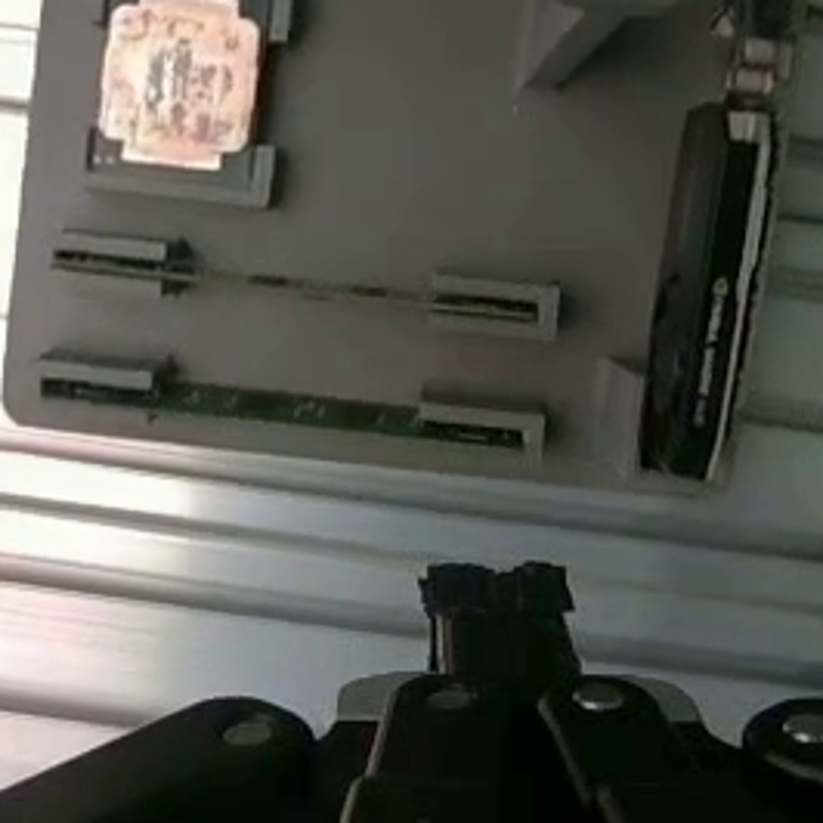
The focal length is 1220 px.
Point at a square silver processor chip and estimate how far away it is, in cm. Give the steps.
Location: (184, 51)
Edges: (104, 72), (255, 88)
Size in the image = sqrt((255 - 104)**2 + (88 - 72)**2) = 152 px
Physical size ~ 4.3 cm
Distance = focal length * physical size / size in the image = 1220 * 4.3 / 152 = 34.5 cm
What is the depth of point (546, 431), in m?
0.356
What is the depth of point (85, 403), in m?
0.341
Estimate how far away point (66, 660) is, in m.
0.369
